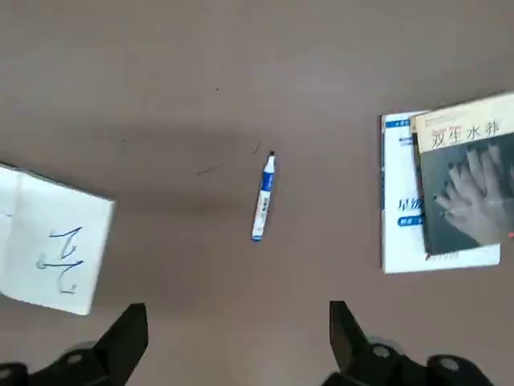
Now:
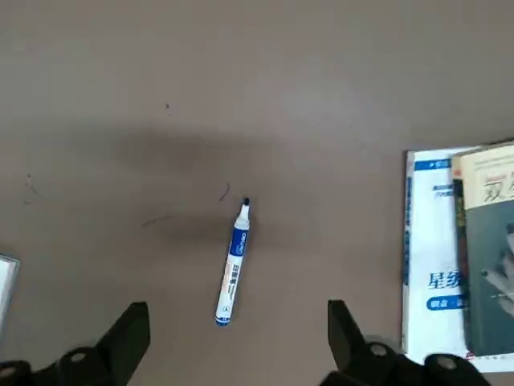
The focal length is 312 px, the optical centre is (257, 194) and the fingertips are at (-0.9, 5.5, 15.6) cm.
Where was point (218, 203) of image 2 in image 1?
[252, 155]
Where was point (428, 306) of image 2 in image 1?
[398, 224]
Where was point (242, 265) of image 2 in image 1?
[270, 197]
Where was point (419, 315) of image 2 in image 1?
[393, 230]
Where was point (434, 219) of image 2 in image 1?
[400, 162]
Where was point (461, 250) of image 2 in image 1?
[418, 182]
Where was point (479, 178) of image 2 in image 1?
[428, 131]
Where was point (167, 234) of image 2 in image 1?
[217, 178]
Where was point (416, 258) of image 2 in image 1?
[389, 190]
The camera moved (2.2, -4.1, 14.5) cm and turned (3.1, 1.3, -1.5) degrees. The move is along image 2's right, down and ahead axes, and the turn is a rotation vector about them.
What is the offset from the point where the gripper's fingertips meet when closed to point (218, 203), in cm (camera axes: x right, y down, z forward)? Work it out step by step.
Same point in image 1: (252, 155)
Lens distortion: small
With the camera's turn undone = (252, 155) rotated by (-3.1, -1.3, 1.5) degrees = (246, 172)
Parallax in y = 172 − 203 = -31 px
Pixels from centre = 172 − 194 = -22 px
Depth = (focal length × move down − pixels from centre × move ahead) ÷ parallax = (312 × (-4.1) − (-22) × 14.5) ÷ (-31) = (-1279.2 − (-319)) ÷ (-31) = -960.2 ÷ (-31) = 31.0 cm
Right of the camera = (x − centre x) × depth ÷ focal length = (218 − 257) × 31.0 ÷ 312 = -3.9 cm
Down from the camera = (y − centre y) × depth ÷ focal length = (203 − 194) × 31.0 ÷ 312 = 0.9 cm
Offset = (right, down, depth) − fingertips = (-3.9, 0.9, 31.0) − (-0.9, 5.5, 15.6) = (-3.0, -4.6, 15.4) cm
Between the fingers? no
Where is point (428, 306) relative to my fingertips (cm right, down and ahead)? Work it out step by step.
Same point in image 1: (398, 224)
Lens distortion: small
With the camera's turn undone = (398, 224) rotated by (-3.1, -1.3, 1.5) degrees = (389, 244)
Parallax in y = 244 − 306 = -62 px
Pixels from centre = 244 − 194 = 50 px
Depth = (focal length × move down − pixels from centre × move ahead) ÷ parallax = (312 × (-4.1) − 50 × 14.5) ÷ (-62) = (-1279.2 − 725) ÷ (-62) = -2004.2 ÷ (-62) = 32.3 cm
Right of the camera ≈ 17.8 cm
Down from the camera ≈ 11.8 cm
Offset = (right, down, depth) − fingertips = (17.8, 11.8, 32.3) − (-0.9, 5.5, 15.6) = (18.7, 6.3, 16.7) cm
Between the fingers? no
